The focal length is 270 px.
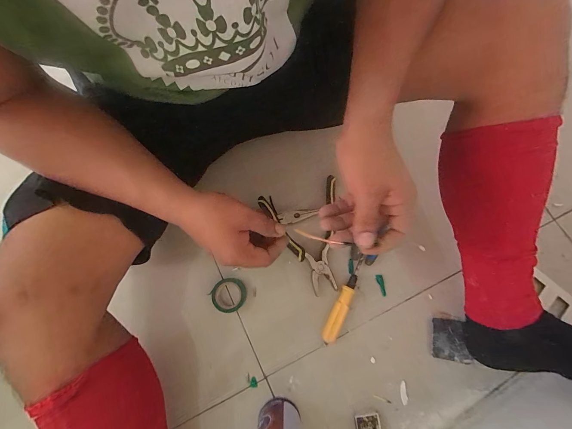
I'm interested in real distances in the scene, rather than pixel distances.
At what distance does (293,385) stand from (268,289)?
0.518ft

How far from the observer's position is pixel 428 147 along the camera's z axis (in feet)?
1.289

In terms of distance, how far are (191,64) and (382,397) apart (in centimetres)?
53.5

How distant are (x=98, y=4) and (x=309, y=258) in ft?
1.297

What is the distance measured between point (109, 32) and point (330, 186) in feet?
1.203

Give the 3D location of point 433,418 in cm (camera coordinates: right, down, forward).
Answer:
(23.4, 32.4, 42.5)

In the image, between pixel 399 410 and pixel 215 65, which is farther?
pixel 399 410

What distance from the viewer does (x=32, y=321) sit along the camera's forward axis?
0.276m

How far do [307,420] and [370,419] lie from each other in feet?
0.318

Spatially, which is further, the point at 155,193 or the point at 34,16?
the point at 155,193

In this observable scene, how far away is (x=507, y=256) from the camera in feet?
1.184

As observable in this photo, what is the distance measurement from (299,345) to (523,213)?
37.2 centimetres

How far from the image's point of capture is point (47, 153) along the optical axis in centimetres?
27.7

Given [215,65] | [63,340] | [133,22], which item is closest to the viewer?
[133,22]

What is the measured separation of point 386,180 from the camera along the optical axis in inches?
10.19

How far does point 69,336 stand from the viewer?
0.968 ft

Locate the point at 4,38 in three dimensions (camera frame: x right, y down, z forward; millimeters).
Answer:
(-202, -126, 193)

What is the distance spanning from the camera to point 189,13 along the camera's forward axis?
218mm

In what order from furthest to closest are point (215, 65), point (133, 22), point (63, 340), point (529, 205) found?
point (529, 205), point (63, 340), point (215, 65), point (133, 22)

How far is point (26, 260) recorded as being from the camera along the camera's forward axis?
0.947 feet

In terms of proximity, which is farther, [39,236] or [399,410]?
[399,410]

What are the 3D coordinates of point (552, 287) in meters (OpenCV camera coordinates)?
(0.468, 0.129, 0.471)

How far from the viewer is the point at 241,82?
32.4 centimetres
